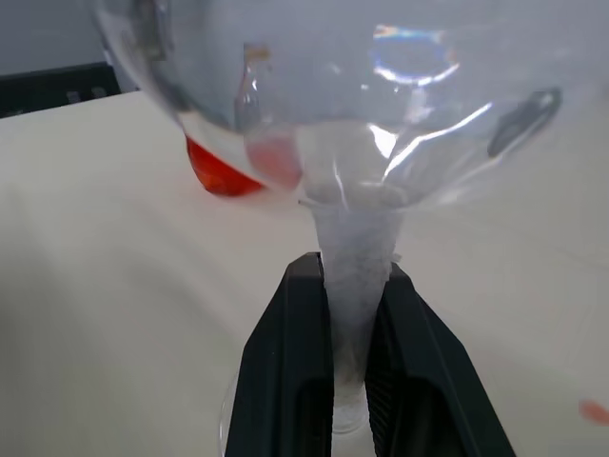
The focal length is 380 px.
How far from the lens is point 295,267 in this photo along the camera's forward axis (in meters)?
0.076

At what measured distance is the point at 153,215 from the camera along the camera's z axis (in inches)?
10.15

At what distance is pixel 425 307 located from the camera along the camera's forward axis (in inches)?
2.67

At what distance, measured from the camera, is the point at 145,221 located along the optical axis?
25.3 cm

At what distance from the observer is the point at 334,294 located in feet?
0.229

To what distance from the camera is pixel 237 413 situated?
0.055 meters

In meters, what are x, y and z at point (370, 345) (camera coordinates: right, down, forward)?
(0.013, 0.022, 0.071)

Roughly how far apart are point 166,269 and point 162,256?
0.014 metres

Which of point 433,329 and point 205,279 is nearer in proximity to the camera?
point 433,329

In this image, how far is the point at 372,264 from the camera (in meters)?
0.071

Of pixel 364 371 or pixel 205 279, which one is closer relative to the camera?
pixel 364 371

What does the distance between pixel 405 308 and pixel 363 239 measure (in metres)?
0.015

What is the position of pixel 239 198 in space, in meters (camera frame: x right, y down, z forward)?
(-0.043, -0.021, 0.267)

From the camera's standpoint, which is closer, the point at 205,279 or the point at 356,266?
the point at 356,266

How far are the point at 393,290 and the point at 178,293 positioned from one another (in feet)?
0.484

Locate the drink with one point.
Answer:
[225, 173]

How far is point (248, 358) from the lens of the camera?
6.1 cm
